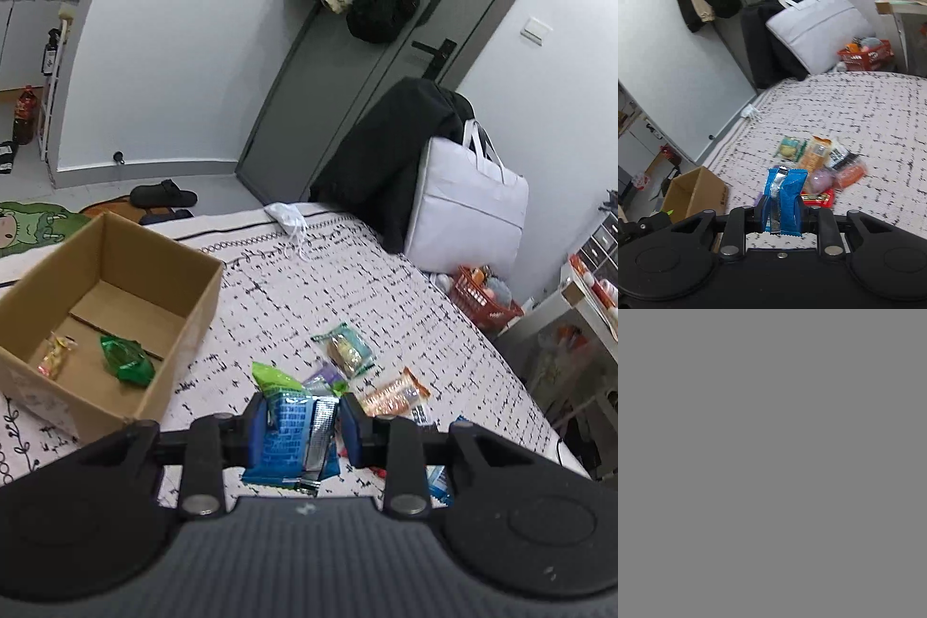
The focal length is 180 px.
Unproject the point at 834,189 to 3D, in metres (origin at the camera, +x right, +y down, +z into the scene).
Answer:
(0.106, 0.061, 0.287)

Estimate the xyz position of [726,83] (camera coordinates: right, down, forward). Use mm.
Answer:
(-432, -659, 1508)

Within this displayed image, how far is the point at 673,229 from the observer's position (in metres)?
0.069

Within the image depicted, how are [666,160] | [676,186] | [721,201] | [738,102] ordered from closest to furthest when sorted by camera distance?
[721,201] → [676,186] → [738,102] → [666,160]

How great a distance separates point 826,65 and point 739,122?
37.2 cm

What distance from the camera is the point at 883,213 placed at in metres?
0.216

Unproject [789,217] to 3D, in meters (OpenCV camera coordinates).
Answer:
(0.012, 0.047, 0.127)

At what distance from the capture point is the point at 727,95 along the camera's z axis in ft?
5.082

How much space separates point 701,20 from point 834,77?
1.237 metres

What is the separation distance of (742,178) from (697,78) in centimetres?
125.0

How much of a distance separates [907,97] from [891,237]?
41.3 cm

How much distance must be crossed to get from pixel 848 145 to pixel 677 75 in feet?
4.610

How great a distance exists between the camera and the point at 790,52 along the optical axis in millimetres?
557

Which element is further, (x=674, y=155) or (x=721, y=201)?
(x=674, y=155)

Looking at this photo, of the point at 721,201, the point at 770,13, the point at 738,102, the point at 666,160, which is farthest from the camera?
the point at 666,160

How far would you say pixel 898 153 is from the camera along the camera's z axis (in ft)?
0.848

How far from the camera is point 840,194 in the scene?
0.276 metres

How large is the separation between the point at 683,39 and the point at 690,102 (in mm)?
568

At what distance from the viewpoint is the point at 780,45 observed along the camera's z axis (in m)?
0.548

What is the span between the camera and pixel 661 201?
58.48 inches

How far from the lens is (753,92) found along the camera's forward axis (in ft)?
5.709

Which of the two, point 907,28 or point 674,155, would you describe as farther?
point 674,155

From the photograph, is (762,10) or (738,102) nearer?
(762,10)
